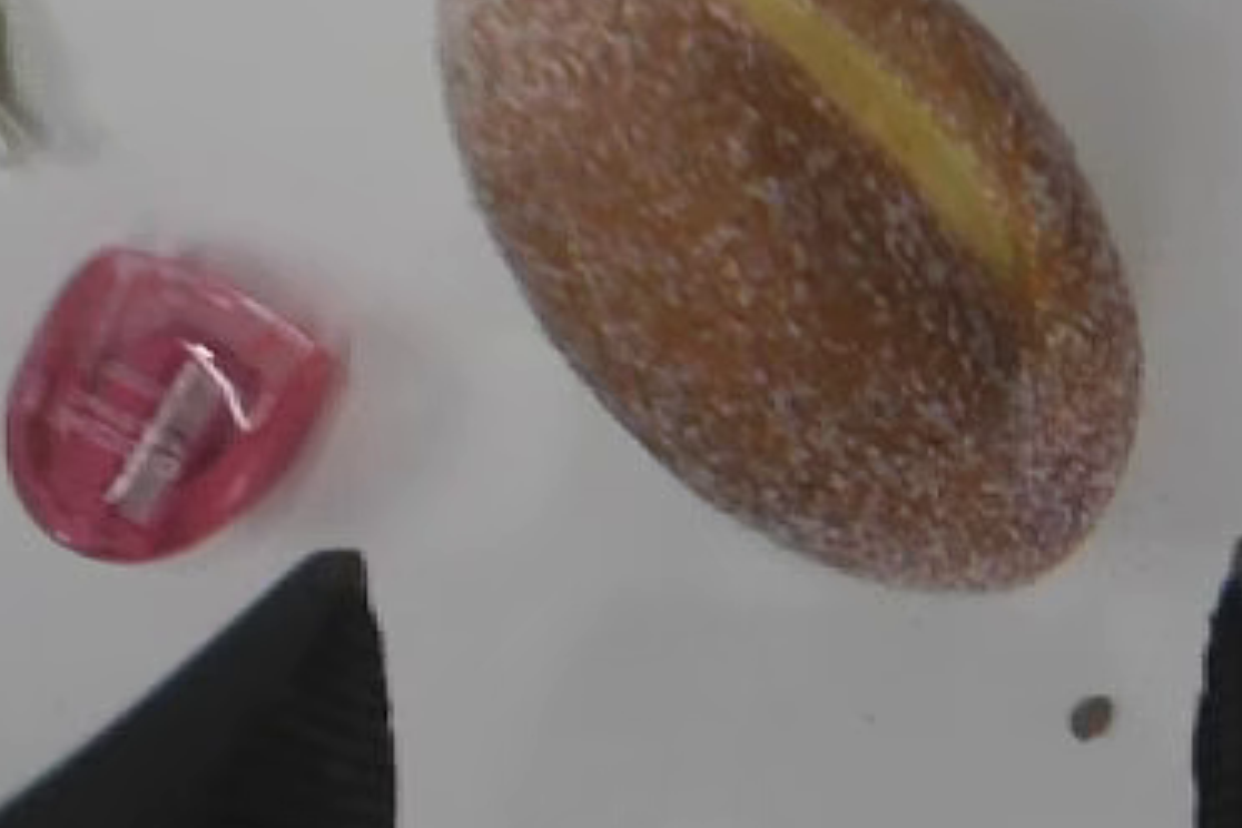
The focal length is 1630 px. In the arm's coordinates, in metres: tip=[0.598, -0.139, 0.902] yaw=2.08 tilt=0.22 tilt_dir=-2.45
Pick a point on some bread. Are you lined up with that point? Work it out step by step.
Bread: at (779, 195)
Going straight down, the gripper lands at: (796, 380)
Error right in the picture ≈ -0.002 m
Error up in the picture ≈ 0.019 m
Picture right, in the arm's axes = (cos(yaw), sin(yaw)) = (cos(2.08), sin(2.08)) = (-0.487, 0.873)
Picture up, in the arm's axes = (-sin(yaw), cos(yaw)) = (-0.873, -0.487)
Move = error right · picture right + error up · picture up = -0.002 · (-0.487, 0.873) + 0.019 · (-0.873, -0.487) = (-0.016, -0.011) m
Goal = tip + move = (0.598, -0.139) + (-0.016, -0.011) = (0.582, -0.150) m
Distance to move = √((-0.016)² + (-0.011)²) = 0.019 m
Lined up (within 0.02 m)? 0.019 < 0.02, so yes
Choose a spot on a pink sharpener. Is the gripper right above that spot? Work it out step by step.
Pink sharpener: at (161, 405)
Going straight down, the gripper lands at: (796, 380)
Error right in the picture ≈ -0.087 m
Error up in the picture ≈ -0.018 m
Picture right, in the arm's axes = (cos(yaw), sin(yaw)) = (cos(2.08), sin(2.08)) = (-0.487, 0.873)
Picture up, in the arm's axes = (-sin(yaw), cos(yaw)) = (-0.873, -0.487)
Move = error right · picture right + error up · picture up = -0.087 · (-0.487, 0.873) + (-0.018) · (-0.873, -0.487) = (0.058, -0.067) m
Goal = tip + move = (0.598, -0.139) + (0.058, -0.067) = (0.656, -0.206) m
Distance to move = √(0.058² + (-0.067)²) = 0.089 m
Lined up (within 0.02 m)? 0.089 ≥ 0.02, so no
